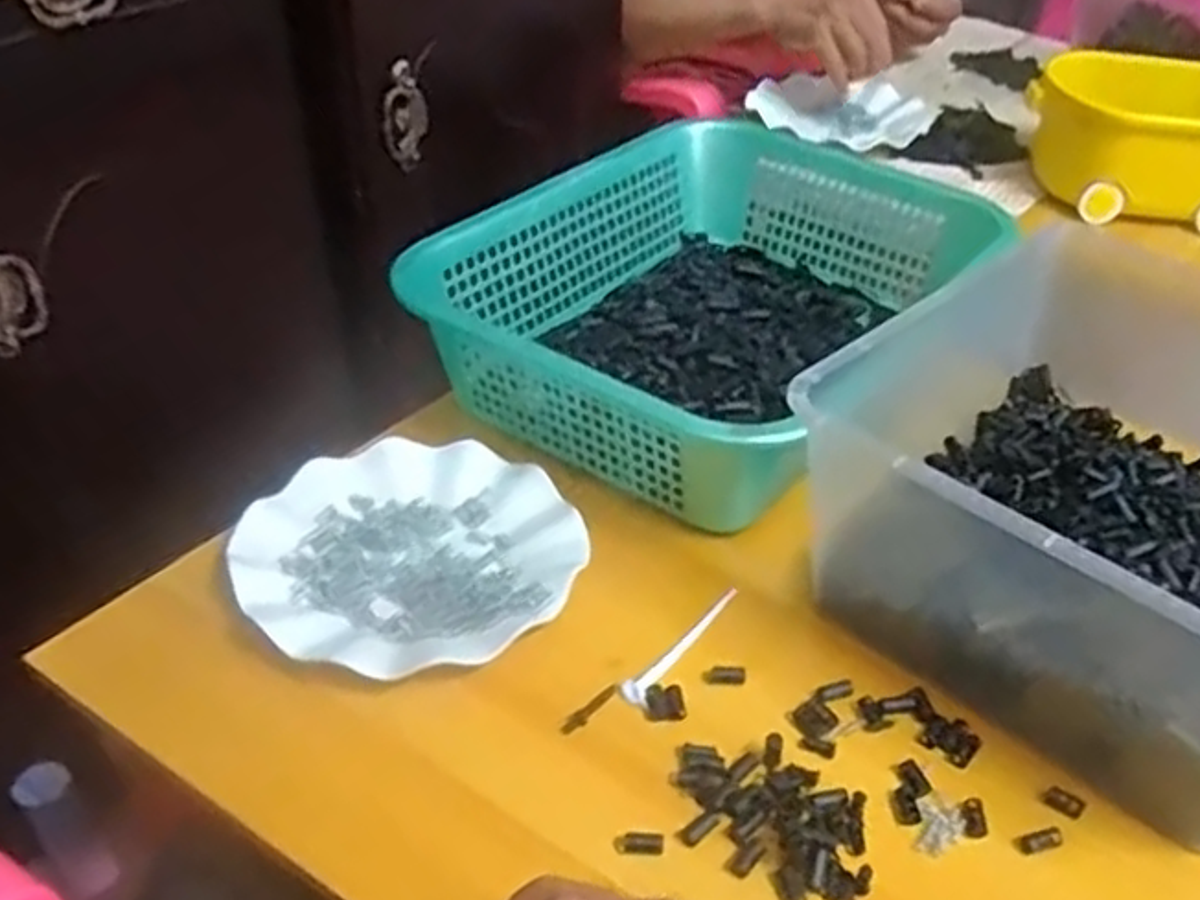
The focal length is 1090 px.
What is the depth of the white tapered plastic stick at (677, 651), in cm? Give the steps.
Edges: (730, 587), (632, 704)
Real size ≈ 8.4 cm
Size in pixels = sqrt((730 - 632)^2 + (704 - 587)^2) = 153 px
Distance from the camera = focal length * real size / size in pixels = 1090 * 8.4 / 153 = 59.8 cm
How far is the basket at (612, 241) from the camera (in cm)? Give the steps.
Edges: (392, 284), (1014, 225)
Real size ≈ 44.4 cm
Size in pixels = sqrt((1014 - 392)^2 + (284 - 225)^2) = 625 px
Distance from the camera = focal length * real size / size in pixels = 1090 * 44.4 / 625 = 77.4 cm
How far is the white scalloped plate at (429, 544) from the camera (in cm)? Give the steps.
Edges: (231, 588), (586, 523)
Real size ≈ 20.3 cm
Size in pixels = sqrt((586 - 231)^2 + (588 - 523)^2) = 361 px
Distance from the camera = focal length * real size / size in pixels = 1090 * 20.3 / 361 = 61.3 cm
